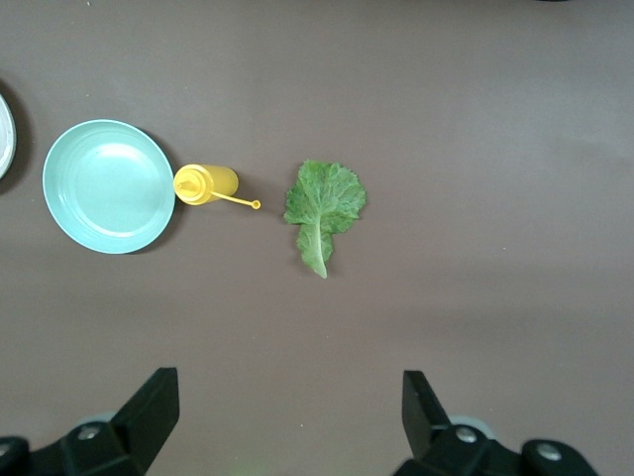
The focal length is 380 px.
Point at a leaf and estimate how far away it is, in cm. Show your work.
Location: (327, 197)
Endpoints: (299, 248), (343, 166)
Size in pixels = sqrt((343 - 299)^2 + (248 - 166)^2) = 93 px
True size ≈ 14.0 cm
Distance from the camera = focal length * true size / size in pixels = 380 * 14.0 / 93 = 57.2 cm
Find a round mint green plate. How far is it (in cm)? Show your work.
Location: (106, 178)
Endpoints: (108, 120), (108, 253)
Size in pixels = 253 - 120 = 133 px
True size ≈ 19.8 cm
Distance from the camera = focal length * true size / size in pixels = 380 * 19.8 / 133 = 56.6 cm
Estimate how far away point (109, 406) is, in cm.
65.7
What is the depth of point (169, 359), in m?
0.64
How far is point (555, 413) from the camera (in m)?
0.65
